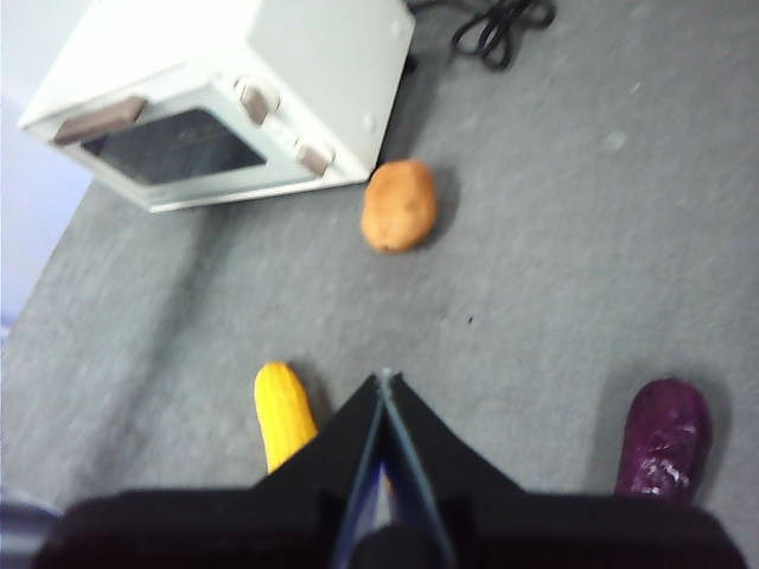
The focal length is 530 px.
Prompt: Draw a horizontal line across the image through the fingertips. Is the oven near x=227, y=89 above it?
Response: yes

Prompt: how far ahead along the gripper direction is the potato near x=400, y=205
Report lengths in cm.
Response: about 31.9cm

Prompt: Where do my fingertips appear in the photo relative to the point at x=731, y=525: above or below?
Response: above

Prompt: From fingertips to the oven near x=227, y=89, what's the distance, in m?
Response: about 0.375m

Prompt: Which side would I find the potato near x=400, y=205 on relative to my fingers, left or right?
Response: right

